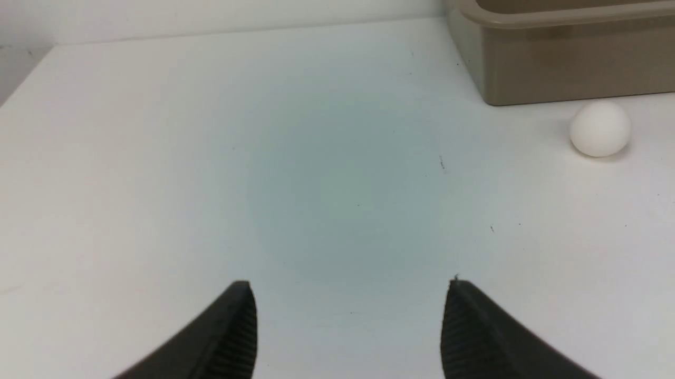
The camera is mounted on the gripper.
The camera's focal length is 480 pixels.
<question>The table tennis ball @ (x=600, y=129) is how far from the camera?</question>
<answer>That's 33.0 centimeters.</answer>
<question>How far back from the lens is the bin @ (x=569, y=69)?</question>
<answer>38.2 centimeters or so.</answer>
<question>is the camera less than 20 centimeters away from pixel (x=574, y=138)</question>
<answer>No</answer>
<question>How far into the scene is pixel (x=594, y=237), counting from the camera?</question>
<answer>I'd say 30.3 centimeters.</answer>
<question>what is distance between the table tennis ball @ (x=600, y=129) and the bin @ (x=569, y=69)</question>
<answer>It's about 7.5 centimeters.</answer>
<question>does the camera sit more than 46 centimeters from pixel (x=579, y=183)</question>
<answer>No</answer>
